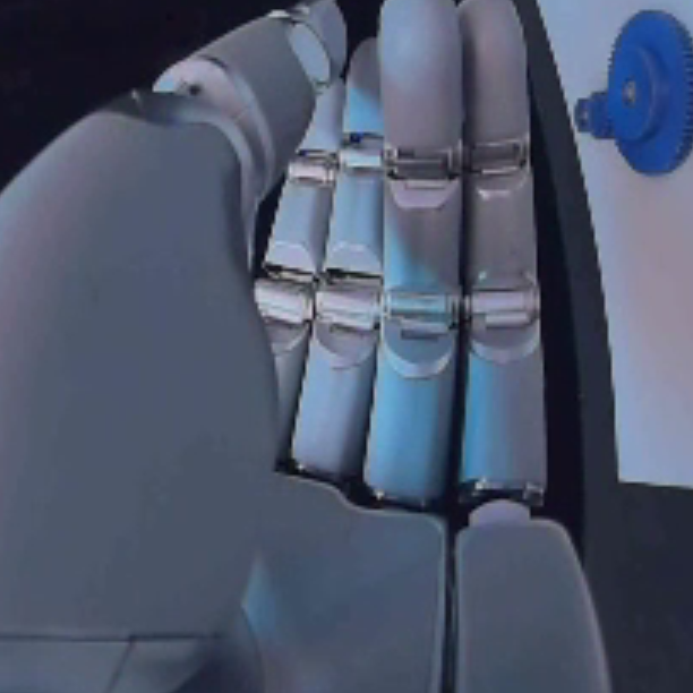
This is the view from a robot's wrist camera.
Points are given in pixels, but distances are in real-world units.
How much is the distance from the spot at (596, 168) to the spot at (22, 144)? The distance is about 0.687 metres.
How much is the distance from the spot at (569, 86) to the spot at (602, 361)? The distance is about 0.142 metres.
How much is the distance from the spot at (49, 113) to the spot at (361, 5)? The distance is about 0.465 metres.
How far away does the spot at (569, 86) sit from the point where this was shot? That's 0.276 metres.
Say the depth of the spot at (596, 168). It's about 0.273 metres away.
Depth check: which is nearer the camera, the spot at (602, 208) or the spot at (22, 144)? The spot at (602, 208) is nearer.
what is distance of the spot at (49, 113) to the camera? I'd estimate 0.525 metres.
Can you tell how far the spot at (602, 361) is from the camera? Approximately 0.298 metres.
